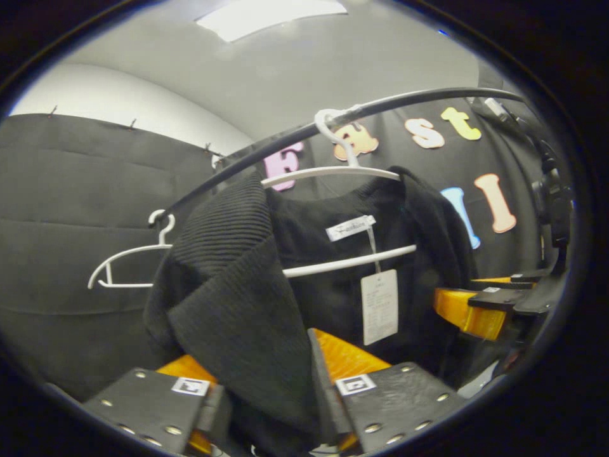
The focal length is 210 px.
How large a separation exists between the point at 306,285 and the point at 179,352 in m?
0.132

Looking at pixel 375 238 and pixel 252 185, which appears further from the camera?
pixel 375 238

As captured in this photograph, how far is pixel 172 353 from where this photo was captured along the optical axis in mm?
97

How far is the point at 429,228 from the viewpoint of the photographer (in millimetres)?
199

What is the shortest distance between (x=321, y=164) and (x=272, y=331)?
3.499 ft

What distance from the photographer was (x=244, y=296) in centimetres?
10.0

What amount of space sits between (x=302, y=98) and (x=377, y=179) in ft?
8.323

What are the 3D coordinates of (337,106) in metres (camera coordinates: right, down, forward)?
(0.519, -1.849, 2.256)

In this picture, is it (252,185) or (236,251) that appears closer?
(236,251)

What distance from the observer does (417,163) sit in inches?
32.26

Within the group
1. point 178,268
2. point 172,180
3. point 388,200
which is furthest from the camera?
point 172,180

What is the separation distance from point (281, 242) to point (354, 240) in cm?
7.8

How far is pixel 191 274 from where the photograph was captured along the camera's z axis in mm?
107

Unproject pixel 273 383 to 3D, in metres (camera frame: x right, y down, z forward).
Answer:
(-0.013, 0.099, 0.082)

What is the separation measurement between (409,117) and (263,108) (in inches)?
77.58

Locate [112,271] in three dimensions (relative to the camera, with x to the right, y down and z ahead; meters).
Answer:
(-0.764, 0.205, 0.526)

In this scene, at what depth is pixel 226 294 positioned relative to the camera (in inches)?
3.77

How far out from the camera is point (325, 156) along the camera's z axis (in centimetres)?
105.3

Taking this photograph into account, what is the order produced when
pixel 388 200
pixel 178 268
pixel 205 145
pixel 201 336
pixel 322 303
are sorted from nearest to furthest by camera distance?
pixel 201 336 < pixel 178 268 < pixel 322 303 < pixel 388 200 < pixel 205 145

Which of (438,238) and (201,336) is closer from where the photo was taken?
(201,336)

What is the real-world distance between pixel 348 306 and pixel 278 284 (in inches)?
4.52

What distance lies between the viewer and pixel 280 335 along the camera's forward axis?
4.02 inches

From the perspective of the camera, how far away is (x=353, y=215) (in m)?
0.220
